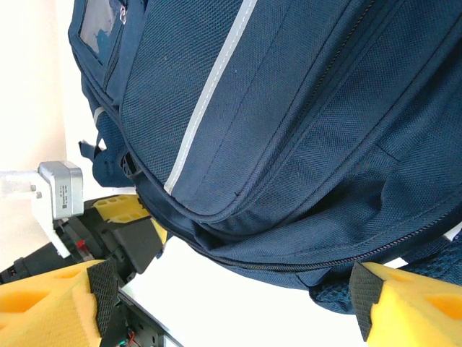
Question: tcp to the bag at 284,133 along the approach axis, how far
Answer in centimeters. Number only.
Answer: 6.8

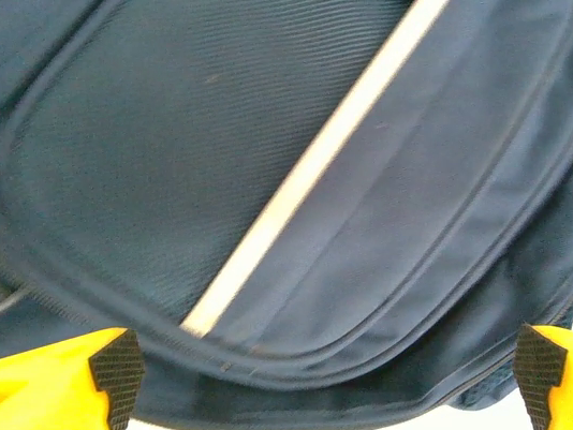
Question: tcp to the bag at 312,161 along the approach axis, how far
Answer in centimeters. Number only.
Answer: 7.8

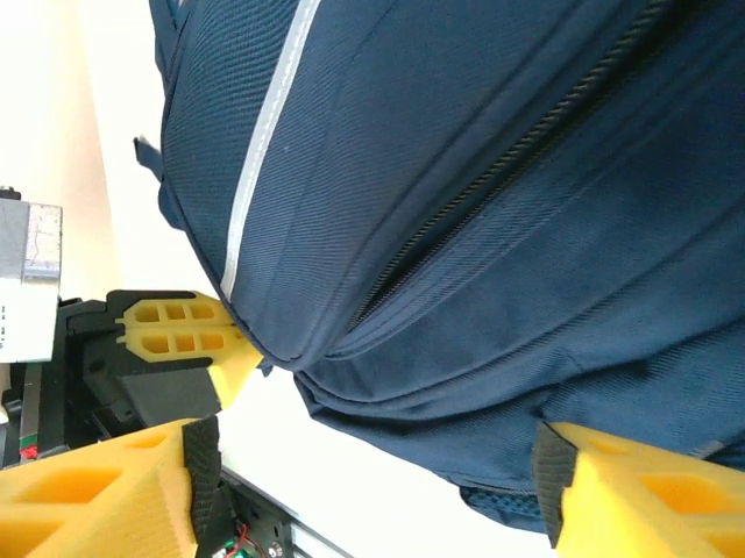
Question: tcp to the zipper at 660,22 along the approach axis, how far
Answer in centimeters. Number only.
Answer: 2.6

